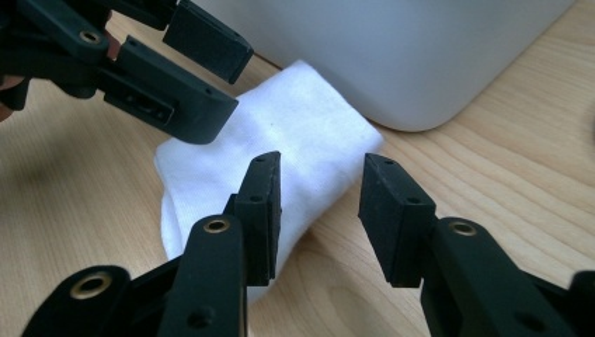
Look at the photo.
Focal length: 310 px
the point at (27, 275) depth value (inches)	5.8
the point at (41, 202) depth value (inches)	6.8
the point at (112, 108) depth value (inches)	8.4
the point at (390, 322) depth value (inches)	4.6
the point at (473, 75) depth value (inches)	5.5
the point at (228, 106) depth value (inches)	4.7
